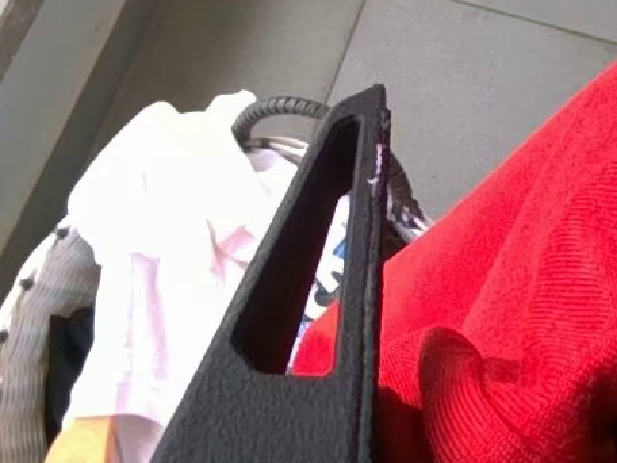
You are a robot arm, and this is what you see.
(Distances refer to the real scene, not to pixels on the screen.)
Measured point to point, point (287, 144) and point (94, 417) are 226 millimeters apart.
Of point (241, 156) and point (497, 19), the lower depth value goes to point (241, 156).
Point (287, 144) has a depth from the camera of 638 millimeters.
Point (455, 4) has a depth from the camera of 1070 millimeters.
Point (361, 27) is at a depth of 1073 millimeters.
